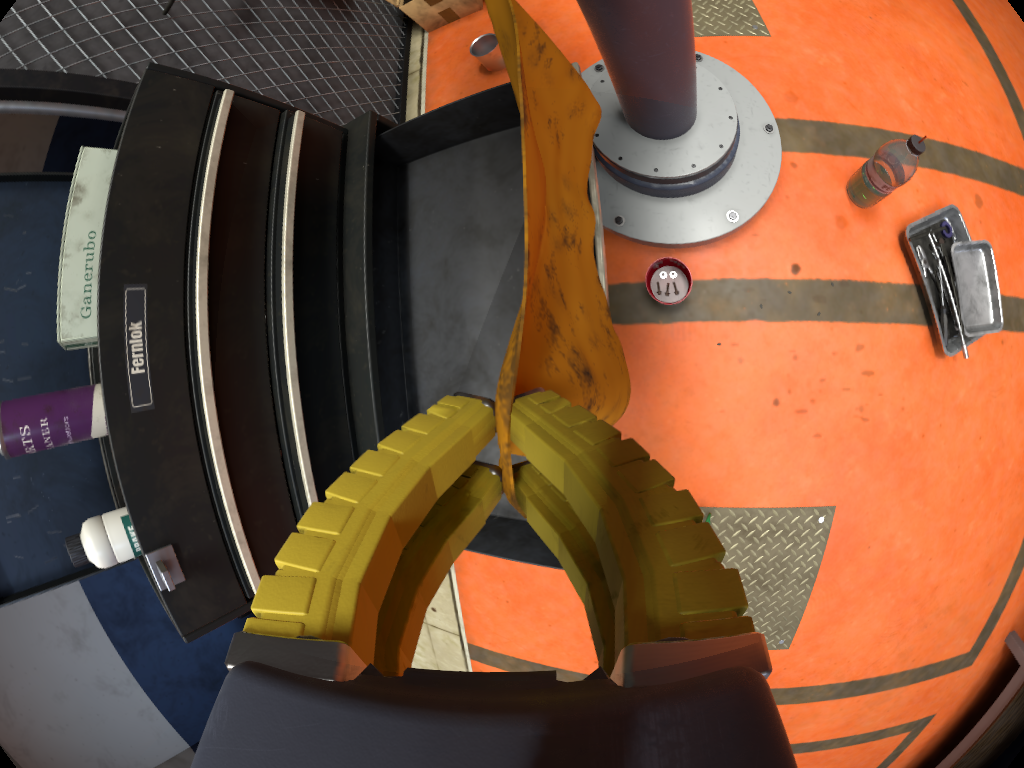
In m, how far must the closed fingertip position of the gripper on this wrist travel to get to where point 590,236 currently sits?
0.192

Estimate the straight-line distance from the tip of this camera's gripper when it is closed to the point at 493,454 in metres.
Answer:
0.340

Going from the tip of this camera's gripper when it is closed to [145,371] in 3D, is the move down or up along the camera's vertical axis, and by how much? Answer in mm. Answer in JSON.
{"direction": "up", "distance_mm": 34}

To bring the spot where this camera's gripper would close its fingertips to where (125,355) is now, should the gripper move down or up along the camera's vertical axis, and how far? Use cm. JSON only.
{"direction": "up", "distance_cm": 4.6}

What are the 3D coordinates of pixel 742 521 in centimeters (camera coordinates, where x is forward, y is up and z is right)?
(73.3, -32.3, 54.1)

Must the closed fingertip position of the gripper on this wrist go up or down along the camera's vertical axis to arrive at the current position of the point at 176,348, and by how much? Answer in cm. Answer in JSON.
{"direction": "up", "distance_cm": 5.3}

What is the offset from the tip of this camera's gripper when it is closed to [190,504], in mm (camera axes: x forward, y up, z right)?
(82, -78, -269)

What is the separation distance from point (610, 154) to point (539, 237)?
65.0 cm

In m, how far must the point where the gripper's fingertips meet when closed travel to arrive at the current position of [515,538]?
0.325

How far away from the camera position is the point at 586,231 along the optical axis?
0.261 m

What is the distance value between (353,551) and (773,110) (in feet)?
3.445

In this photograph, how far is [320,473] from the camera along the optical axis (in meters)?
0.359

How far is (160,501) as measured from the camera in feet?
0.660

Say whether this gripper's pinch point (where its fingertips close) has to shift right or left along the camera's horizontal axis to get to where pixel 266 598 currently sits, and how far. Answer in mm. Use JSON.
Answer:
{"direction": "left", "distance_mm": 46}

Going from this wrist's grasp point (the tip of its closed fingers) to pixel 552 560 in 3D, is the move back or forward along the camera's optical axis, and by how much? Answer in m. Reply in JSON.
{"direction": "forward", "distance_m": 0.228}

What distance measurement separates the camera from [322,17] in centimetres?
61.3

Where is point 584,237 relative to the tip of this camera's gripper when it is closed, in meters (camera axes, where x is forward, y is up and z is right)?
(0.115, 0.131, 0.057)

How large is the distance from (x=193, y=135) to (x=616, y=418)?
440 mm

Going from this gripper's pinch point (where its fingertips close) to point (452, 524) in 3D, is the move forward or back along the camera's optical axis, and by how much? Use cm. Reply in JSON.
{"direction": "back", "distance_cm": 2.6}

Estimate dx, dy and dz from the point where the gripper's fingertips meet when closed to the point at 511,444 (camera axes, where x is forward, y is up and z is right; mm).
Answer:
(36, -5, 3)
